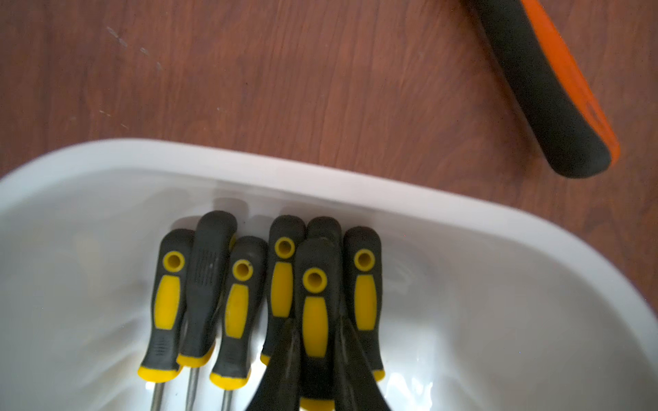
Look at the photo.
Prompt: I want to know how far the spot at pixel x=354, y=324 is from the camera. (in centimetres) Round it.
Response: roughly 9 cm

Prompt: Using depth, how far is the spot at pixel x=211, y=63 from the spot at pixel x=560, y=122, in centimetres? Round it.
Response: roughly 15 cm

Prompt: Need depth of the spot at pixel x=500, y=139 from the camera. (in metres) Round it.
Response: roughly 0.11 m

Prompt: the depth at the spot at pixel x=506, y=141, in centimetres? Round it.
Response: roughly 11 cm

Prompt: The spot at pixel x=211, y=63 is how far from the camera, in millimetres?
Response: roughly 110 mm

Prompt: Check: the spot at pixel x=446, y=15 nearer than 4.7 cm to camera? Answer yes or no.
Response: no

